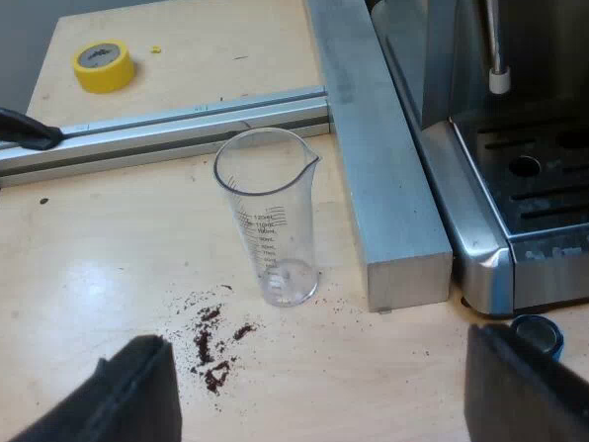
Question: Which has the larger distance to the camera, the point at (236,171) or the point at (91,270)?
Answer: the point at (91,270)

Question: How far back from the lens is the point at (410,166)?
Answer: 40.1 centimetres

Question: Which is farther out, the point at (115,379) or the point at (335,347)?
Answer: the point at (335,347)

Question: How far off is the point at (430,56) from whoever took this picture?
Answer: 38.8 centimetres

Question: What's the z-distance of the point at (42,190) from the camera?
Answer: 50.9 centimetres

